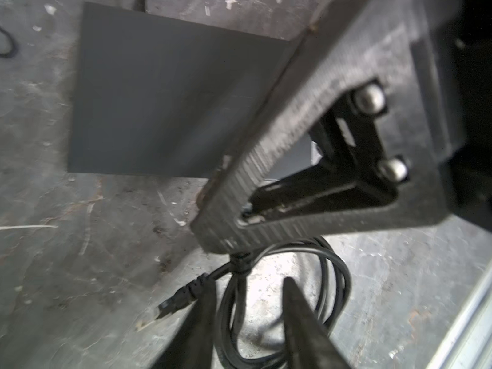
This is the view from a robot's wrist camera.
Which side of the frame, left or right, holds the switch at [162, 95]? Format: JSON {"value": "left"}
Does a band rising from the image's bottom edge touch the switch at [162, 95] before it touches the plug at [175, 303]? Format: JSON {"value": "no"}
